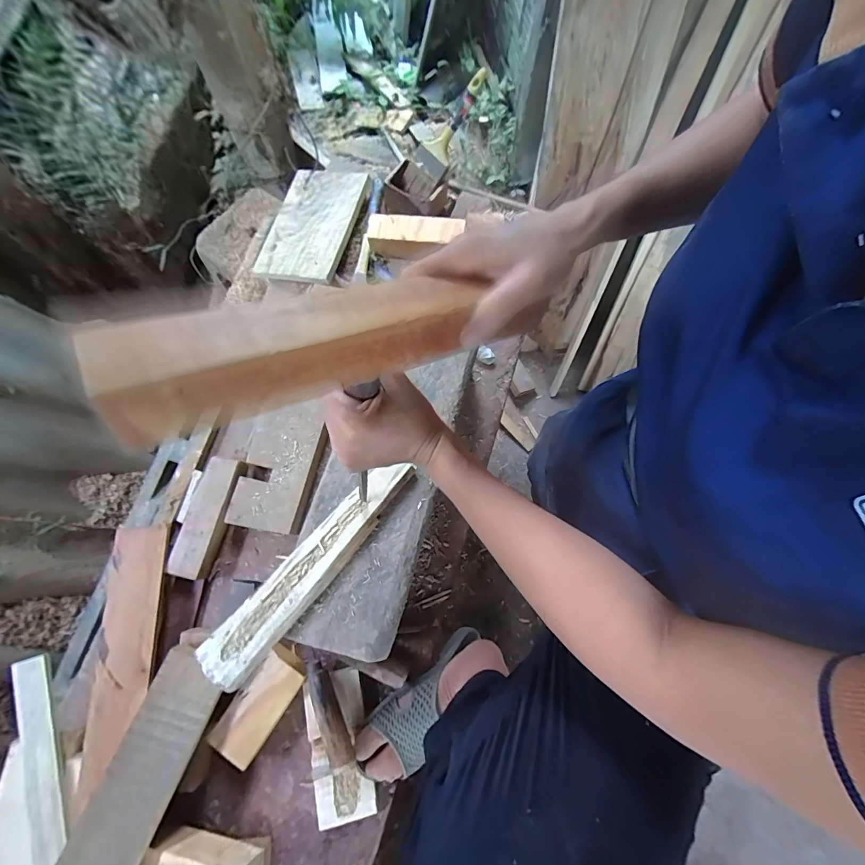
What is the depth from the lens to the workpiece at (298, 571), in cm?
44.3
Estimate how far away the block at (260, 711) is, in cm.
50.6
